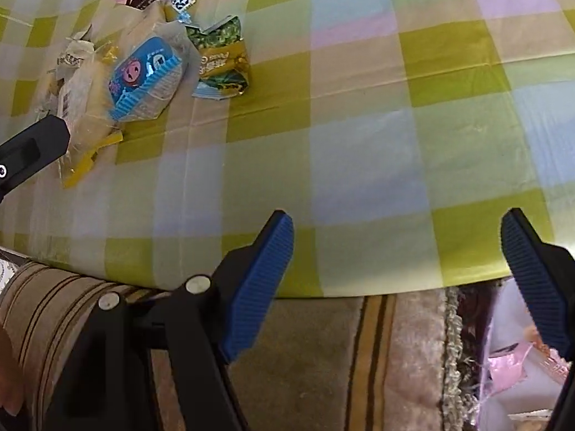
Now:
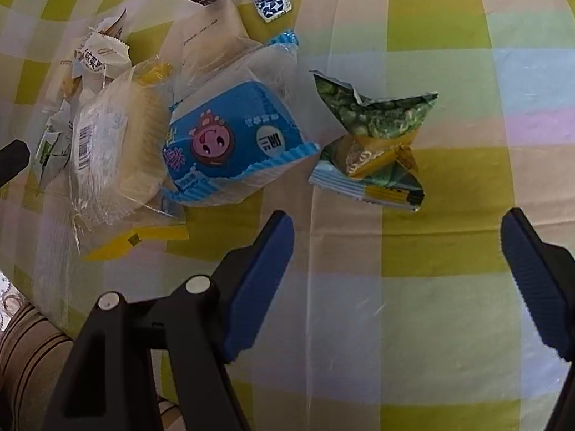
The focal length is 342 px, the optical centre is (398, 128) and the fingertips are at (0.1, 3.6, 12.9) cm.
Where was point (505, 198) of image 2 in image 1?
[304, 81]
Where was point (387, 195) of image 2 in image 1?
[231, 91]
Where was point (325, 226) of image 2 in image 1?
[198, 119]
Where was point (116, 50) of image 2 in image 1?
[86, 50]
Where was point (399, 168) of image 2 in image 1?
[233, 72]
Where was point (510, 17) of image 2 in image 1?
out of view
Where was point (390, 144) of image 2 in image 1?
[218, 52]
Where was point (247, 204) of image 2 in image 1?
[160, 118]
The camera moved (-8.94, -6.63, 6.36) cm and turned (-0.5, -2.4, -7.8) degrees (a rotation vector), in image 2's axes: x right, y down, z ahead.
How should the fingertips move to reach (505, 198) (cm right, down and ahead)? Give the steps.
Match in image 1: (304, 81)
Lens distortion: small
Corrected for the turn = (304, 81) rotated by (0.5, 2.4, 7.8) degrees = (326, 67)
Parallax in x = 326 - 505 = -179 px
Pixels from centre = 326 - 398 = -72 px
Depth = (focal length × move right - pixels from centre × move ahead) / parallax = (342 × (-8.94) - (-72) × 6.36) / (-179) = (-3057.48 - (-457.92)) / (-179) = -2599.56 / (-179) = 14.5 cm
Right of the camera ≈ 4.8 cm
Down from the camera ≈ 3.1 cm
From the fingertips = (right, down, depth) - fingertips = (4.8, 3.1, 14.5) - (0.1, 3.6, 12.9) = (4.7, -0.5, 1.6) cm
Would closing now pinch that exact spot? no
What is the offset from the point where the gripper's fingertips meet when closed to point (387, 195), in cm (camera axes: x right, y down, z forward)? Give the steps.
Match in image 1: (231, 91)
Lens distortion: too large to triangulate
Estimated depth ≈ 13.9 cm
Right of the camera = (x - centre x) × depth / focal length = (387 - 398) × 13.9 / 342 = -0.4 cm
Down from the camera = (y - centre y) × depth / focal length = (195 - 128) × 13.9 / 342 = 2.7 cm
From the fingertips = (right, down, depth) - fingertips = (-0.4, 2.7, 13.9) - (0.1, 3.6, 12.9) = (-0.5, -0.9, 1.0) cm
Would closing now pinch that exact spot? maybe
